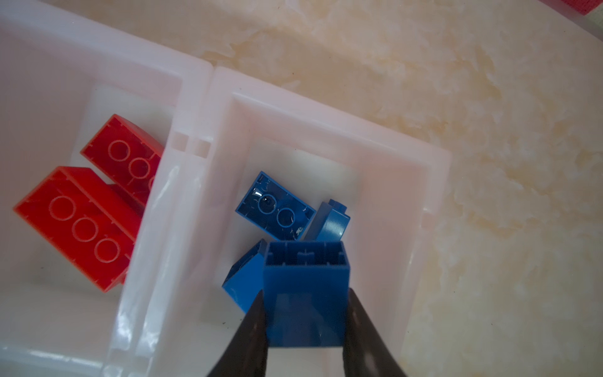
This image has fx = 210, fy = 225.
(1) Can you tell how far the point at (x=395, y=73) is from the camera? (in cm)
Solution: It's 18.5 centimeters away.
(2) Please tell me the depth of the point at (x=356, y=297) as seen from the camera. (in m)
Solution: 0.085 meters from the camera.
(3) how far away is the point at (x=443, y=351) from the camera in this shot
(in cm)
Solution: That's 19.2 centimeters.
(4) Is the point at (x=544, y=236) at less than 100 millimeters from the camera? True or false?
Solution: false
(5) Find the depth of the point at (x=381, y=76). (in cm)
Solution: Approximately 18.3 centimeters.
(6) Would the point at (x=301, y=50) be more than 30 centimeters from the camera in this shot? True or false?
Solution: false
